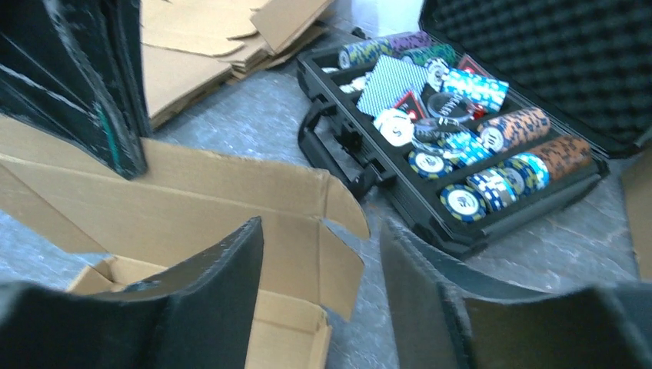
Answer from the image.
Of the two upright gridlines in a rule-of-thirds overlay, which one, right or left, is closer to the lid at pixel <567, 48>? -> Right.
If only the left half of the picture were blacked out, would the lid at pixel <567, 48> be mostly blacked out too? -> No.
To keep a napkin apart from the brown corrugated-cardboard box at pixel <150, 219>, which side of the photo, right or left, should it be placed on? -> Right.
